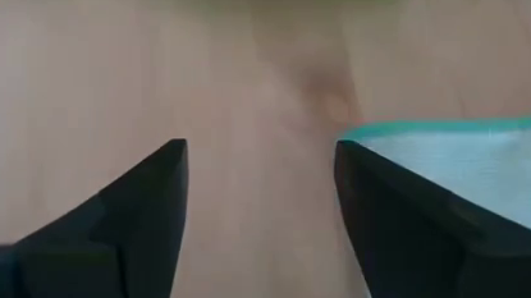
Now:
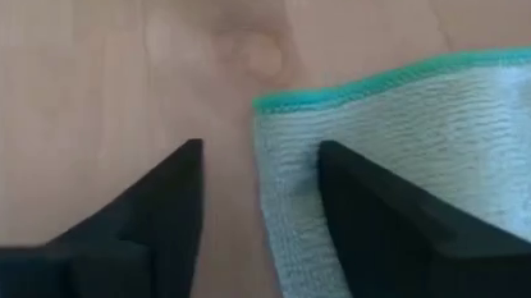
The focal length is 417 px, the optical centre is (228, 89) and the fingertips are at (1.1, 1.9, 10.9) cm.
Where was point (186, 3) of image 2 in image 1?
[285, 68]
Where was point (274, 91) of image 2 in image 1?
[343, 133]
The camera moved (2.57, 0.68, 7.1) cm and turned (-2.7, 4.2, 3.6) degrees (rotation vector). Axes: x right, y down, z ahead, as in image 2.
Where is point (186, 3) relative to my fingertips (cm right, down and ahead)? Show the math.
Match in image 1: (285, 68)
Lens distortion: small
Corrected for the turn = (285, 68) rotated by (2.7, -4.2, -3.6) degrees = (252, 46)
Disparity in x = 252 - 186 = 66 px
Pixels from centre = 252 - 228 = 24 px
Depth = (focal length × move right - pixels from centre × move ahead) / disparity = (417 × 2.57 - 24 × 7.1) / 66 = (1071.69 - 170.4) / 66 = 901.29 / 66 = 13.7 cm
Right of the camera = (x - centre x) × depth / focal length = (186 - 228) × 13.7 / 417 = -1.4 cm
Down from the camera = (y - centre y) × depth / focal length = (3 - 89) × 13.7 / 417 = -2.8 cm
From the fingertips = (right, down, depth) - fingertips = (-1.4, -2.8, 13.7) - (1.1, 1.9, 10.9) = (-2.5, -4.7, 2.8) cm
Would the fingertips close on that exact spot? no
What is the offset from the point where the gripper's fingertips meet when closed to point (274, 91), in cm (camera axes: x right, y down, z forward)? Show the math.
Match in image 1: (343, 133)
Lens distortion: small
Corrected for the turn = (343, 133) rotated by (2.7, -4.2, -3.6) degrees = (312, 106)
Disparity in x = 312 - 274 = 38 px
Pixels from centre = 312 - 228 = 84 px
Depth = (focal length × move right - pixels from centre × move ahead) / disparity = (417 × 2.57 - 84 × 7.1) / 38 = (1071.69 - 596.4) / 38 = 475.29 / 38 = 12.5 cm
Right of the camera = (x - centre x) × depth / focal length = (274 - 228) × 12.5 / 417 = 1.4 cm
Down from the camera = (y - centre y) × depth / focal length = (91 - 89) × 12.5 / 417 = 0.1 cm
From the fingertips = (right, down, depth) - fingertips = (1.4, 0.1, 12.5) - (1.1, 1.9, 10.9) = (0.3, -1.8, 1.6) cm
Would the fingertips close on that exact spot? no
